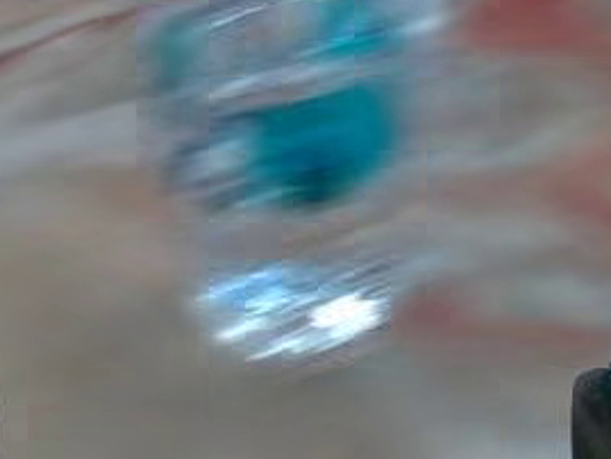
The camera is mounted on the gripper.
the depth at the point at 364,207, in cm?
19.0 cm
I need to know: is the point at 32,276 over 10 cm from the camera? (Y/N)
Y
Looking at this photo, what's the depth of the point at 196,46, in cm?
16.4 cm
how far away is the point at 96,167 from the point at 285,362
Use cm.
10.7 cm
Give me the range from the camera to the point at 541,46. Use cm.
29.7 cm
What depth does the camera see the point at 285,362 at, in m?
0.200 m
